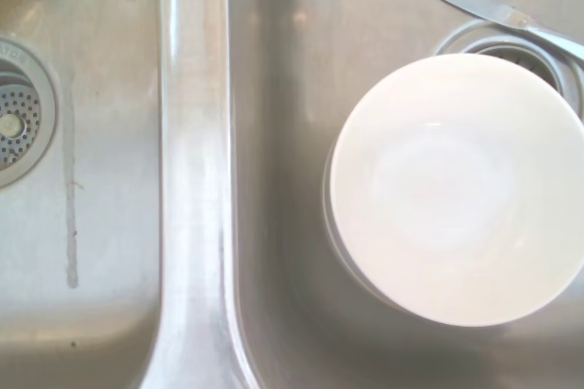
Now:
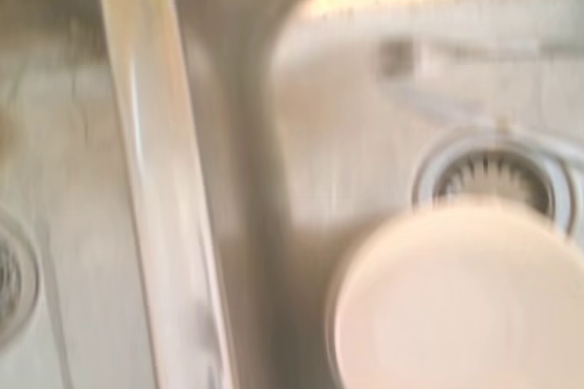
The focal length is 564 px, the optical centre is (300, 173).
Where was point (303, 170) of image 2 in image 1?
[321, 46]
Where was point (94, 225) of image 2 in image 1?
[116, 76]
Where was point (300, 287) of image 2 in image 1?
[306, 158]
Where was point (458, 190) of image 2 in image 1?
hidden
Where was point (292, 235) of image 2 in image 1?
[304, 108]
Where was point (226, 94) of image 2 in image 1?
out of view
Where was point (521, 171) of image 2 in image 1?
[534, 70]
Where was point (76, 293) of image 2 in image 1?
[92, 138]
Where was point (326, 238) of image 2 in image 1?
[336, 114]
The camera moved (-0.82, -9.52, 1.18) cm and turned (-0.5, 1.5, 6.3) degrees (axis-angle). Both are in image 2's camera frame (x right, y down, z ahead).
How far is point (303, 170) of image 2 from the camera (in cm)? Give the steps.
In image 1: (321, 46)
Lens distortion: small
Without the rotation = (321, 46) rotated by (0.5, -1.5, -6.3) degrees = (292, 40)
Parallax in y = 40 − 170 = -130 px
Pixels from centre = 40 − 173 = -133 px
Depth = (focal length × move down − pixels from centre × move ahead) ÷ parallax = (564 × (-9.52) − (-133) × 1.18) ÷ (-130) = (-5369.28 − (-156.94)) ÷ (-130) = -5212.34 ÷ (-130) = 40.1 cm
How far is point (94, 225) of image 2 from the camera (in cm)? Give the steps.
In image 1: (116, 76)
Lens distortion: small
Without the rotation = (116, 76) rotated by (0.5, -1.5, -6.3) degrees = (89, 92)
Parallax in y = 92 − 225 = -133 px
Pixels from centre = 92 − 173 = -81 px
Depth = (focal length × move down − pixels from centre × move ahead) ÷ parallax = (564 × (-9.52) − (-81) × 1.18) ÷ (-133) = (-5369.28 − (-95.58)) ÷ (-133) = -5273.7 ÷ (-133) = 39.7 cm
